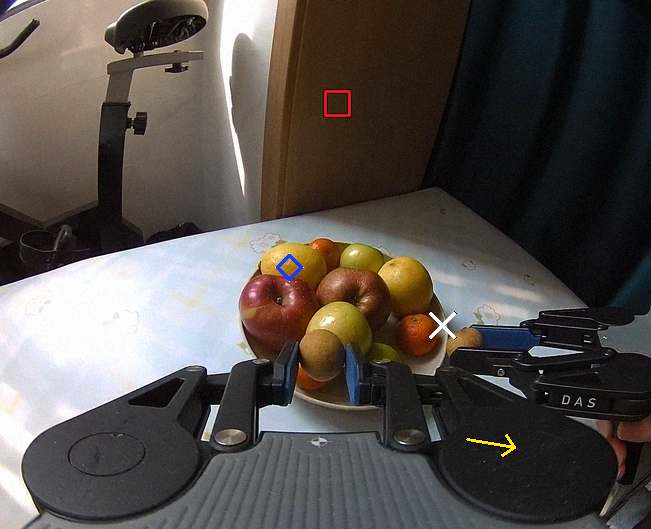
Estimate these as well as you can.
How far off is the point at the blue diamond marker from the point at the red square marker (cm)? 25.5
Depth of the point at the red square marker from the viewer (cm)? 37.0
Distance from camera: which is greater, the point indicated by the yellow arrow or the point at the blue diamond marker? point at the blue diamond marker
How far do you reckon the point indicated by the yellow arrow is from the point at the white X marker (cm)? 23.6
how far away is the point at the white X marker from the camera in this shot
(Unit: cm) 27.3
